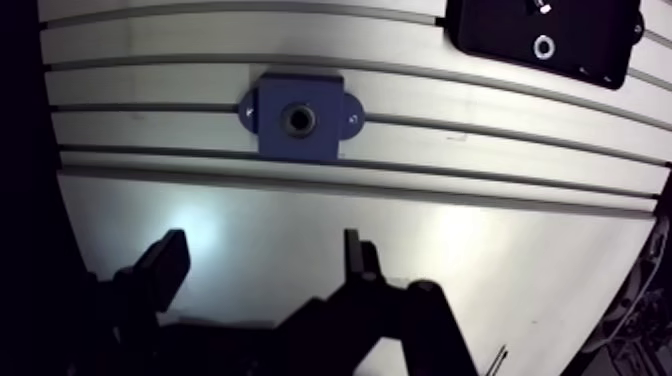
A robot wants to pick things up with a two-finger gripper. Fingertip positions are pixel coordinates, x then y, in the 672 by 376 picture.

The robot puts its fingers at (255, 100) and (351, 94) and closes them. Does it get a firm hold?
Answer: Yes

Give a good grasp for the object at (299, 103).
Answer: [[255, 110], [350, 115]]

